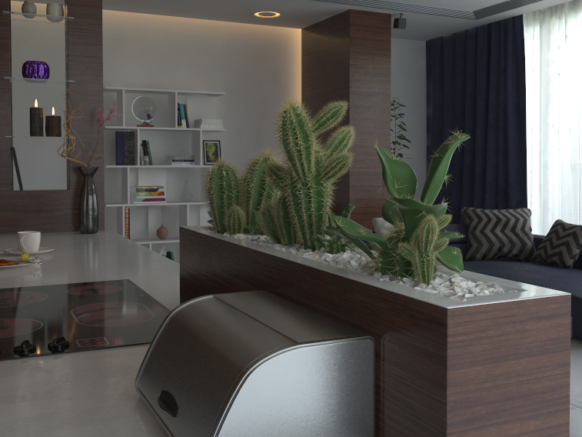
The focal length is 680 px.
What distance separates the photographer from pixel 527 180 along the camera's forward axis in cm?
658

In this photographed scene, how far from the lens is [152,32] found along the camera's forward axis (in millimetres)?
6626

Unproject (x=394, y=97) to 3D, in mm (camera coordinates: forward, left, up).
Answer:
(7688, -1188, 1387)

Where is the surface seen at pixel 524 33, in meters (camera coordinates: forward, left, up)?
(6.45, -2.27, 1.79)

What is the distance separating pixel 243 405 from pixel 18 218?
3.04m

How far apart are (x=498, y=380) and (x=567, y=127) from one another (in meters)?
5.92

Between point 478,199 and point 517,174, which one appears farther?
point 478,199

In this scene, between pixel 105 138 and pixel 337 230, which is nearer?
pixel 337 230

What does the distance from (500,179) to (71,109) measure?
15.1 feet

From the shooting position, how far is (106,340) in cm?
137

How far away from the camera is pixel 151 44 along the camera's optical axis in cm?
663

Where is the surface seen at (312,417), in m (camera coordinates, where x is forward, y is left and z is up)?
(0.80, -0.03, -0.23)

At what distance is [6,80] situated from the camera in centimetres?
342

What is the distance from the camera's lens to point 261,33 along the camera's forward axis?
709cm

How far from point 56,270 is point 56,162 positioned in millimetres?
4347

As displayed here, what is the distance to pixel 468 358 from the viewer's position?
0.72 meters

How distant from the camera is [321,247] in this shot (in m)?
1.19

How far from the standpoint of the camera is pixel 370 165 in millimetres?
6413

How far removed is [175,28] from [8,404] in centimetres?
613

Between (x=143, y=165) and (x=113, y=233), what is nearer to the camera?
(x=113, y=233)

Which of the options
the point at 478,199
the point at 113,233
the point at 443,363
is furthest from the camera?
the point at 478,199

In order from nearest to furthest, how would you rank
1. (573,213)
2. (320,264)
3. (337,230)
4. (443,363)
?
1. (443,363)
2. (337,230)
3. (320,264)
4. (573,213)

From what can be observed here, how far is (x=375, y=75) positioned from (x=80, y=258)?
437cm
